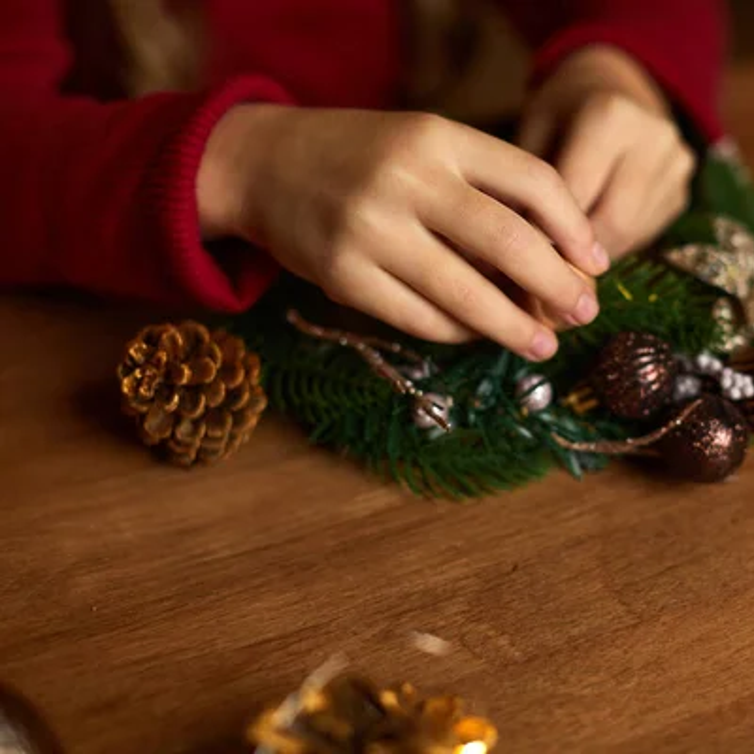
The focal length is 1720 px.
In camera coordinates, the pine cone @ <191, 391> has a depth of 20.8 inches.
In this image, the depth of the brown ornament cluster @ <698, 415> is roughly 20.8 inches.
